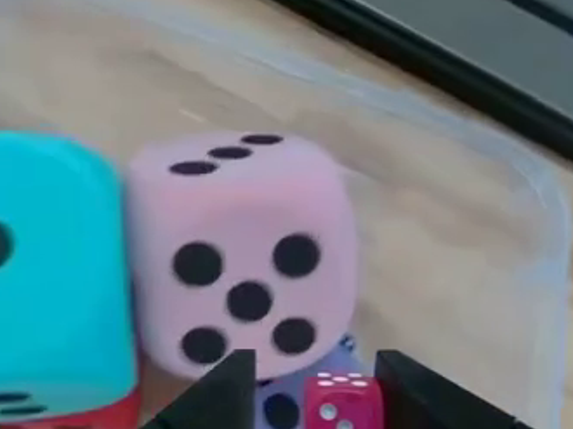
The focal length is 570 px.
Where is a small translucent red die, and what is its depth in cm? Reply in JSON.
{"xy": [344, 414], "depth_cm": 9.6}
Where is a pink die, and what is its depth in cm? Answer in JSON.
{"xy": [240, 219], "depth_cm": 18.2}
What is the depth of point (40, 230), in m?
0.164
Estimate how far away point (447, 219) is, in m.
0.393
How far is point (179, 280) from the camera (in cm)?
18.6
